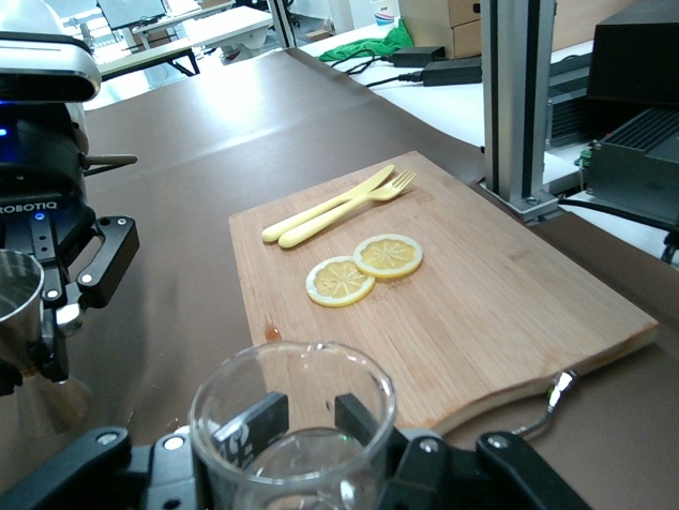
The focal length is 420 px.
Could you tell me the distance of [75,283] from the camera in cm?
24.3

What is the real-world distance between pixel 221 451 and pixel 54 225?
0.725 feet

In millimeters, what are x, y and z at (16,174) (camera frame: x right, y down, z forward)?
(-194, -49, 249)

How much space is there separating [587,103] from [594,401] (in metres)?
0.347

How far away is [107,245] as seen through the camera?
0.266m

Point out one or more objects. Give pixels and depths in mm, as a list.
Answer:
- cup (292, 426): 150 mm

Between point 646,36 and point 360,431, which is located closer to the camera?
point 360,431

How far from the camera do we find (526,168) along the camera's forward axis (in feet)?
1.223

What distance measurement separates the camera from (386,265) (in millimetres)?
338

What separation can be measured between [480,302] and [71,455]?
0.253 metres

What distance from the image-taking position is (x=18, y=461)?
0.969 ft

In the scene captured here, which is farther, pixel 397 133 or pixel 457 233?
pixel 397 133

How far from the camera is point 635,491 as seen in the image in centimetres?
19.7

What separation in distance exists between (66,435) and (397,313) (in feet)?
0.850

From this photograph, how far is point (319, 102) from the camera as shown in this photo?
81.2 centimetres

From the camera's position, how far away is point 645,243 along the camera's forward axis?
1.053ft

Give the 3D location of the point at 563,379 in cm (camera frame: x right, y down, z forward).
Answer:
(13.0, 7.2, 23.6)

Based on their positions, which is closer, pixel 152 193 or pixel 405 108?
pixel 152 193
